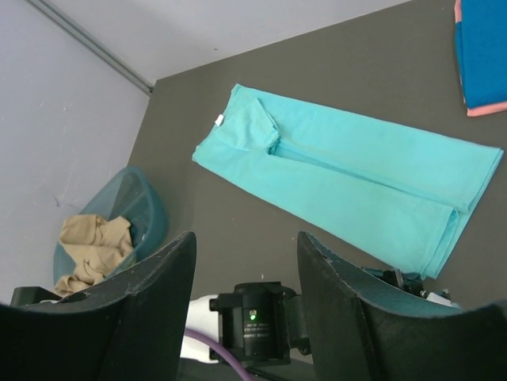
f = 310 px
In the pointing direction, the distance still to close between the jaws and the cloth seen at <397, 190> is 0.244 meters.
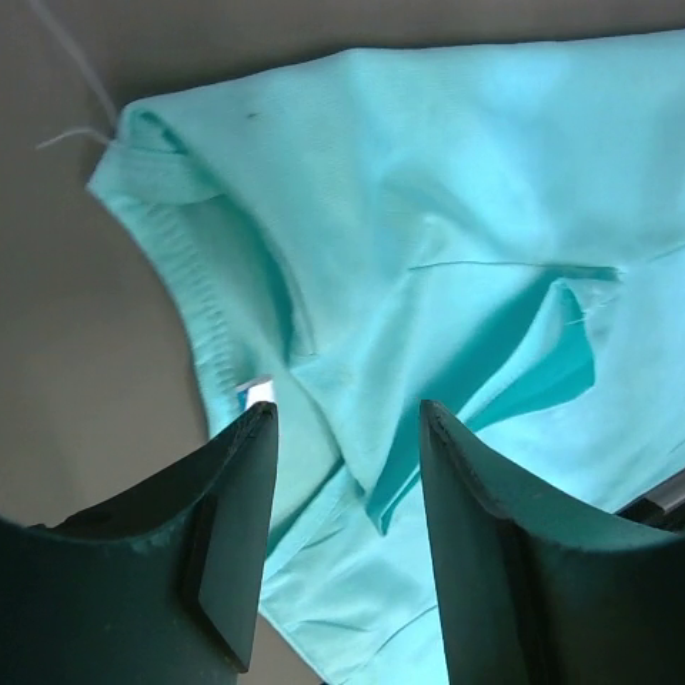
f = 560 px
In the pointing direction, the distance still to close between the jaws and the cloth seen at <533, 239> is 0.114 meters.
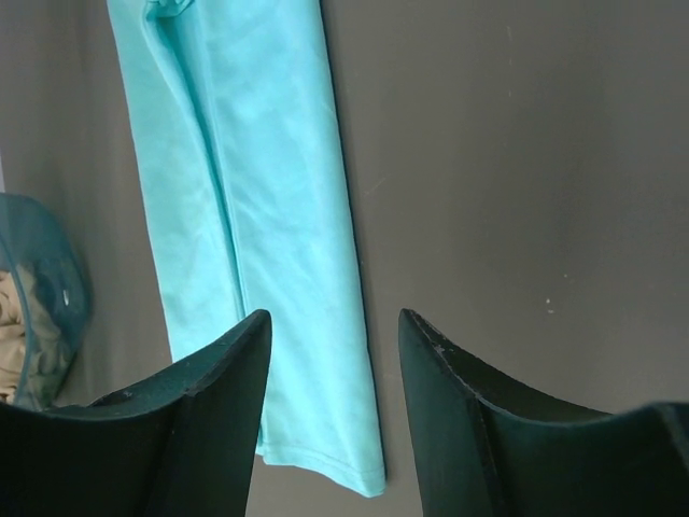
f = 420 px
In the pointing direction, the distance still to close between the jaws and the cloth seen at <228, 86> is 0.218 meters.
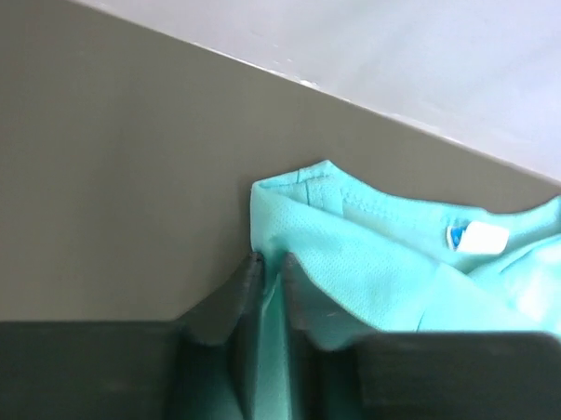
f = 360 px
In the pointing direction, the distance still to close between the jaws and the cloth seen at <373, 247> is 0.007 meters.
